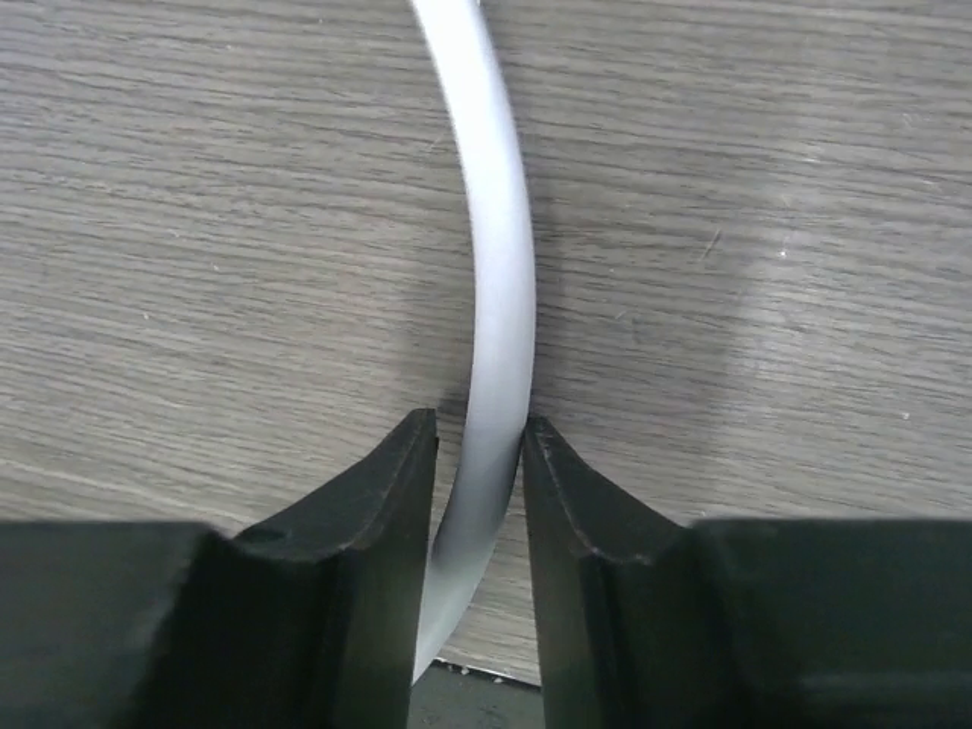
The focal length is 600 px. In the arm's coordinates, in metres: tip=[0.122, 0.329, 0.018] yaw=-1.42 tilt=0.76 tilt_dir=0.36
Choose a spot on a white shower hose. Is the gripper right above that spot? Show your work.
White shower hose: at (453, 23)
Where the gripper would land: (477, 435)
Gap right in the picture ≈ -0.005 m
Gap up in the picture ≈ 0.095 m
Picture right, in the arm's axes = (cos(yaw), sin(yaw)) = (cos(-1.42), sin(-1.42)) = (0.150, -0.989)
Picture up, in the arm's axes = (-sin(yaw), cos(yaw)) = (0.989, 0.150)
Move = gap right × picture right + gap up × picture up = -0.005 × (0.150, -0.989) + 0.095 × (0.989, 0.150) = (0.093, 0.019) m
Target = tip + move = (0.122, 0.329) + (0.093, 0.019) = (0.215, 0.348) m
Distance to move = √(0.093² + 0.019²) = 0.095 m
Lined up (within 0.02 m)? 0.095 ≥ 0.02, so no
